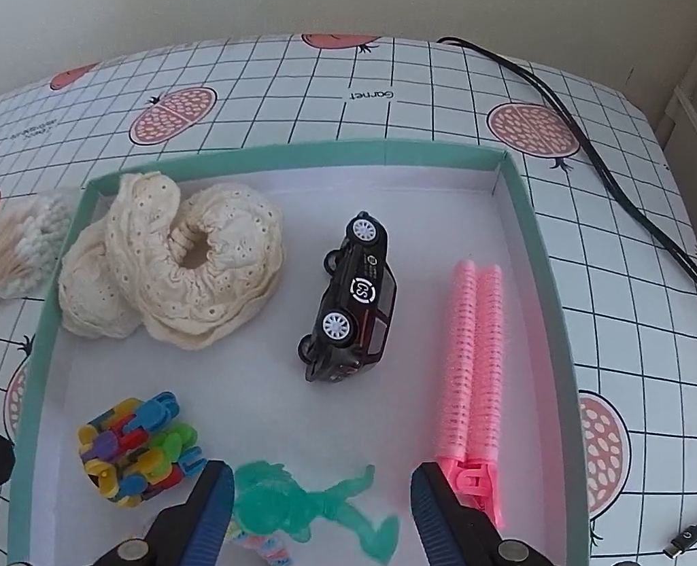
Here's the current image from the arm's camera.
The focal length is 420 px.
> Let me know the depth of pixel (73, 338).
About 17.7 centimeters.
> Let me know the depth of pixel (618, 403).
About 16.2 centimeters.
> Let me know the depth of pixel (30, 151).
About 28.1 centimeters.
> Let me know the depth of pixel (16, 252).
About 18.9 centimeters.
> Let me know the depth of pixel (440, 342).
About 17.5 centimeters.
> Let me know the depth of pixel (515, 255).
About 19.2 centimeters.
